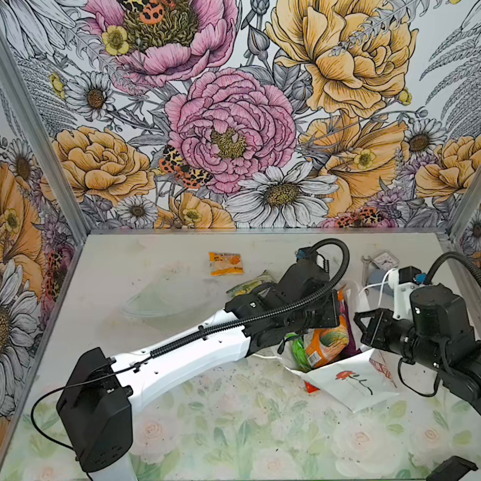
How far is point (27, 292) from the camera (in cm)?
96.6
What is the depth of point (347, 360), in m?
0.673
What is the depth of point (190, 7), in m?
0.802
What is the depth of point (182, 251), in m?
1.182
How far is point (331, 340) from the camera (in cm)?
72.1
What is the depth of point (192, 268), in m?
1.133
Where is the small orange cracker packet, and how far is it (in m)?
(221, 263), 1.122 m
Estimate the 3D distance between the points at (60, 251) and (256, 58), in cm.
75.2
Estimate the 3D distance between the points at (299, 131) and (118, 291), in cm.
64.7
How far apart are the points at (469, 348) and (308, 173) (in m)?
0.693
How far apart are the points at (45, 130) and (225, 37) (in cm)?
51.1
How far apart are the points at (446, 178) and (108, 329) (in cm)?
103.4
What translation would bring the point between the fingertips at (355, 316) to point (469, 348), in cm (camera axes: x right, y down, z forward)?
10.7, 1.9, -19.6
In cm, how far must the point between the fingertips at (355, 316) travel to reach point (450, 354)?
22.6
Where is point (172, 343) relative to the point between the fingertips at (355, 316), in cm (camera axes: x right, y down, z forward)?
-29.8, 0.5, -23.5
